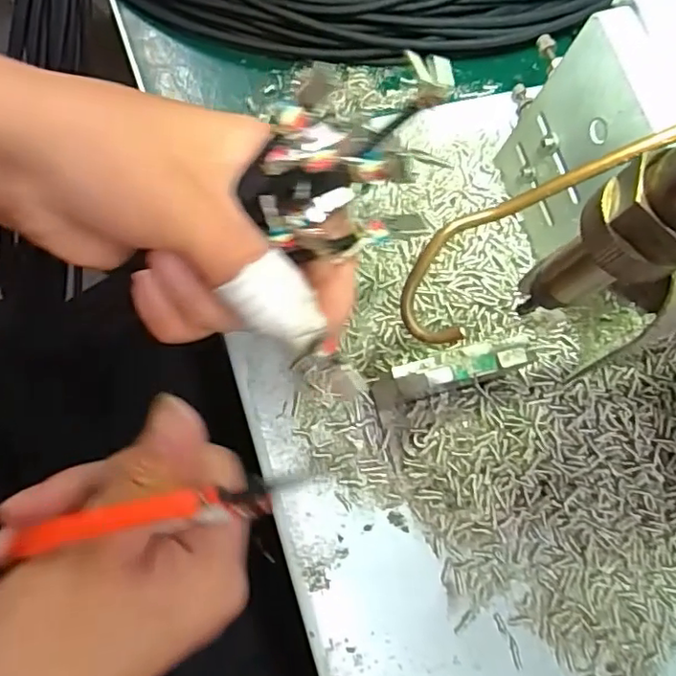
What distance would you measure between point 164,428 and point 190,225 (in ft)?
0.186

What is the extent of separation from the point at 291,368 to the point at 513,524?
10.2cm

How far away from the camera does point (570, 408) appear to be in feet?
0.752

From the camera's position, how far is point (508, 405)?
0.737 feet

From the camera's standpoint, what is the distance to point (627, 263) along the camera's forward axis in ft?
0.341

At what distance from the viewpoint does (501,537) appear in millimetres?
219

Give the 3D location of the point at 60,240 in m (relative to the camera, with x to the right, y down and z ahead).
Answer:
(-0.087, -0.030, 0.184)

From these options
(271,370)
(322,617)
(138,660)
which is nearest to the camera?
(138,660)

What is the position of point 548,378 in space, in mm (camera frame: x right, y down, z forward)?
(82, 16, 232)

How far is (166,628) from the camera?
0.542 feet

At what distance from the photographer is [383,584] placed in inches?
8.34

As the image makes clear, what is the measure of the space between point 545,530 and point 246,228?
0.157 m

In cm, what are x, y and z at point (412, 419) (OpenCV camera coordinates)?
(2.8, 3.1, 22.1)

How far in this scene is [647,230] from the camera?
0.096m

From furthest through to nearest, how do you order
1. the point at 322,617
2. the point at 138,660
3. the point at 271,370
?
the point at 271,370, the point at 322,617, the point at 138,660

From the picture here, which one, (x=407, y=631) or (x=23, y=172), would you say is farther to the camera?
(x=407, y=631)

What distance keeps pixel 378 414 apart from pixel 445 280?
63 millimetres

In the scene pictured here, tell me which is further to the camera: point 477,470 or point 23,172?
point 477,470

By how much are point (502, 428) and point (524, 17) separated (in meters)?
0.197

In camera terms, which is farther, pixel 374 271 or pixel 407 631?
pixel 374 271

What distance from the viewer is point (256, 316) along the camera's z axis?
0.553 feet

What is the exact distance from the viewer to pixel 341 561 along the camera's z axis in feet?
0.693

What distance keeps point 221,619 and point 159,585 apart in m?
0.025
